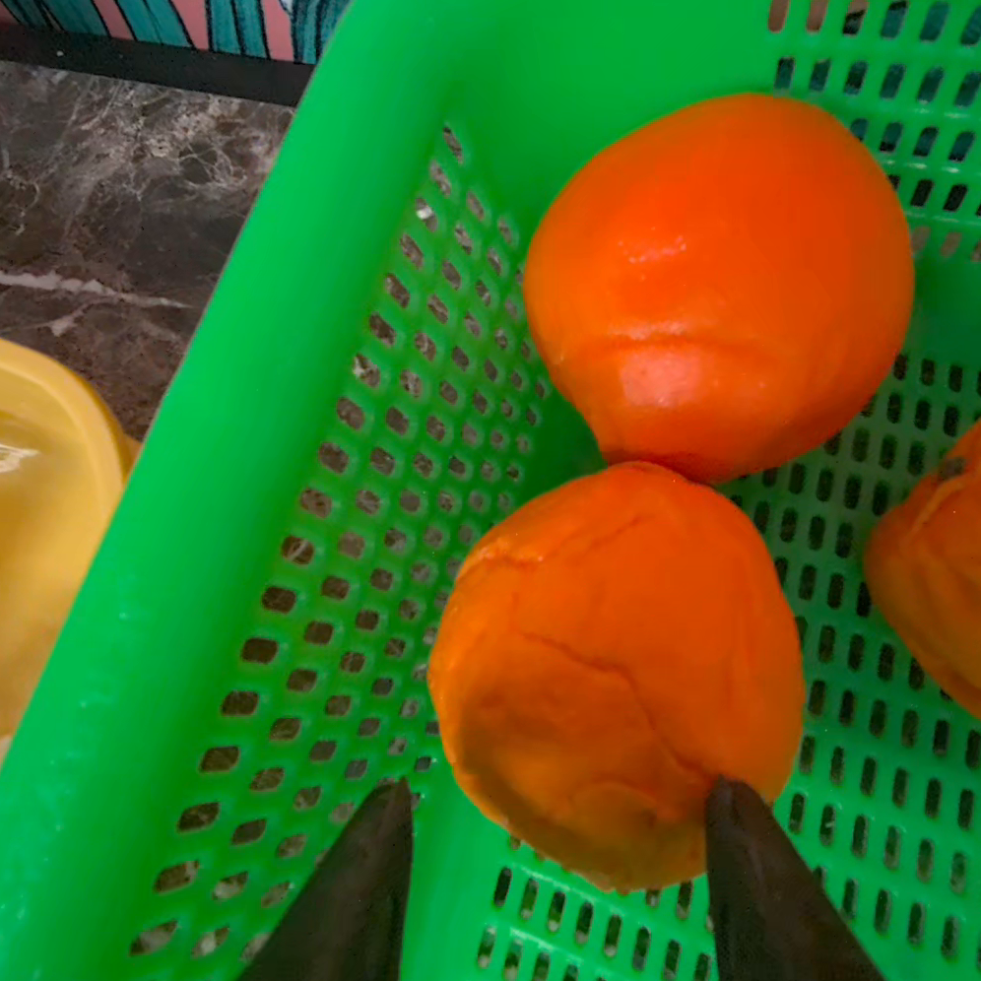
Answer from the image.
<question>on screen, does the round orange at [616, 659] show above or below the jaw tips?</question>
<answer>above</answer>
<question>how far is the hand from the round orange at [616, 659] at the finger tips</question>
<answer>0.022 metres</answer>
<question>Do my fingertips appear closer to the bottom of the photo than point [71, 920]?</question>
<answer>no</answer>
